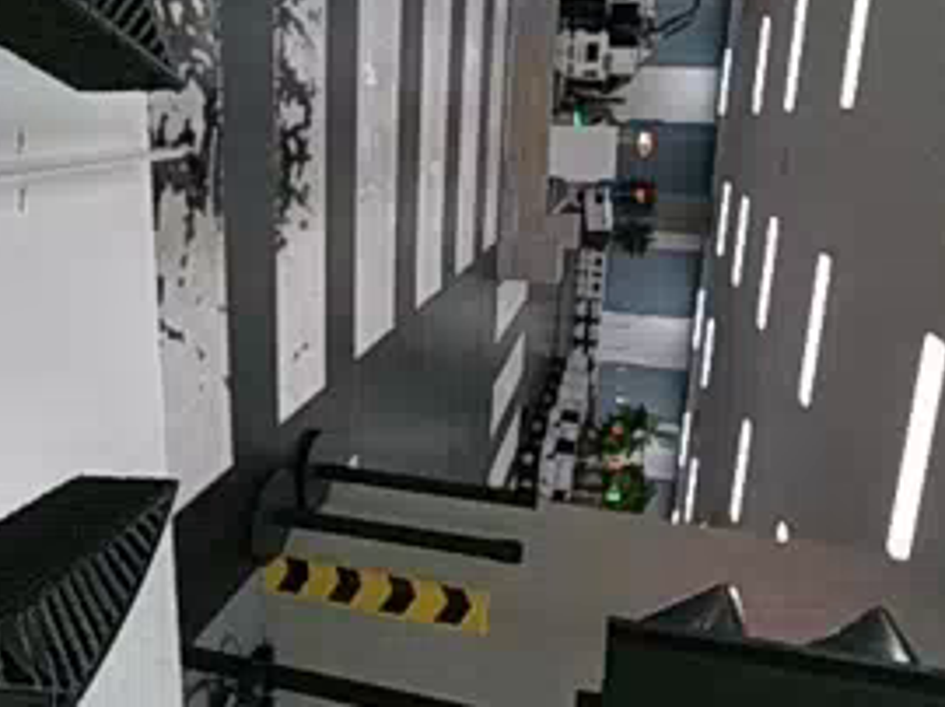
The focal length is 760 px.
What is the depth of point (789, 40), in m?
8.25
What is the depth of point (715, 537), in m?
2.97
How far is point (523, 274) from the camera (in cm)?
680.8
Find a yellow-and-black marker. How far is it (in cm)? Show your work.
Pixel: (372, 593)
Endpoints: (268, 571), (488, 615)
Size in the image = √((488 - 268)² + (615 - 571)²) = 224 px
Real size ≈ 77.5 cm
Distance = focal length × real size / size in the image = 760 × 77.5 / 224 = 262.9 cm
